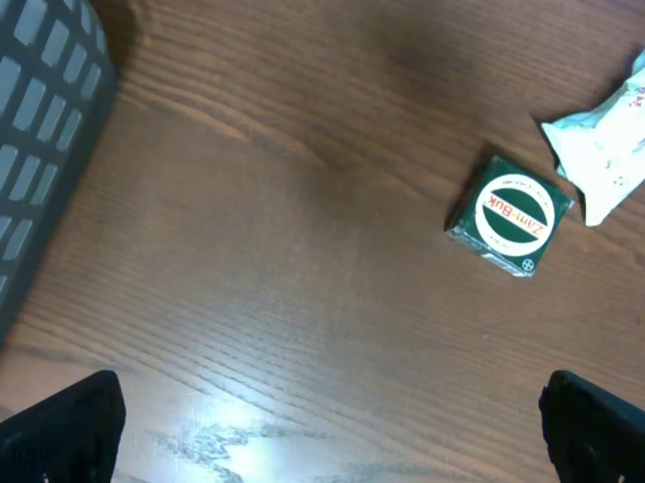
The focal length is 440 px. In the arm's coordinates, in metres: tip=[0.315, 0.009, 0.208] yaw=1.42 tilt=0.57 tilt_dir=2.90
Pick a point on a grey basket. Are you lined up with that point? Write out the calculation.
Grey basket: at (7, 81)
Where the gripper would land: (307, 322)
Offset right in the image ≈ -0.140 m
Offset up in the image ≈ 0.115 m
Image right, in the arm's axes = (cos(yaw), sin(yaw)) = (cos(1.42), sin(1.42)) = (0.150, 0.989)
Image up, in the arm's axes = (-sin(yaw), cos(yaw)) = (-0.989, 0.150)
Move = offset right × image right + offset up × image up = -0.140 × (0.150, 0.989) + 0.115 × (-0.989, 0.150) = (-0.135, -0.121) m
Target = tip + move = (0.315, 0.009) + (-0.135, -0.121) = (0.180, -0.112) m
Length of the move = √((-0.135)² + (-0.121)²) = 0.181 m
Lined up (within 0.02 m)? 0.181 ≥ 0.02, so no
